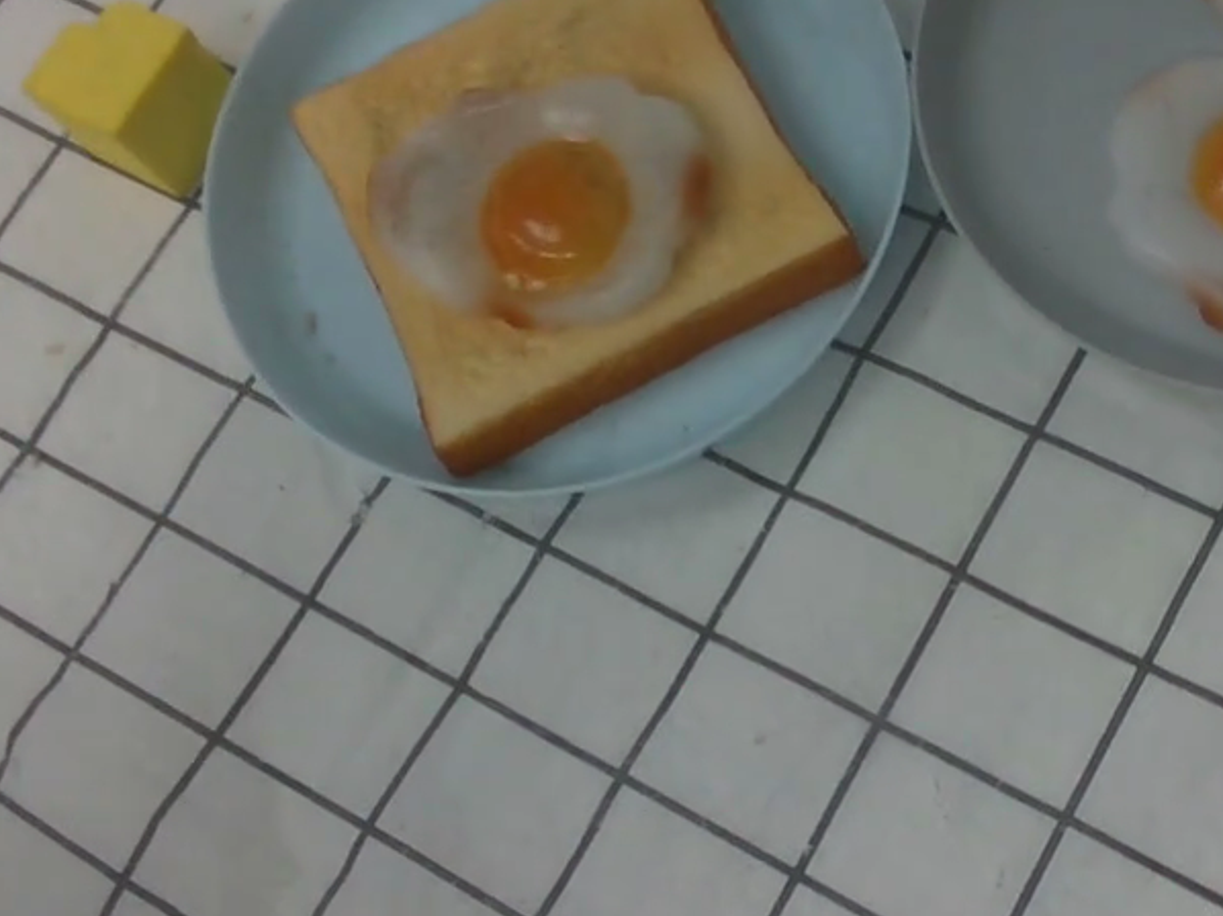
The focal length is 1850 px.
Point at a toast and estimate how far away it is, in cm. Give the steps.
Pixel: (608, 19)
Opposite edges: (379, 289), (757, 94)
Apparent size = √((757 − 379)² + (289 − 94)²) = 425 px
Actual size ≈ 10.8 cm
Depth = focal length × actual size ÷ apparent size = 1850 × 10.8 ÷ 425 = 47.0 cm
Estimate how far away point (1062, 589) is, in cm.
43.1
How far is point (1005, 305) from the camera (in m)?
0.46
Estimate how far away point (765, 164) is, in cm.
46.2
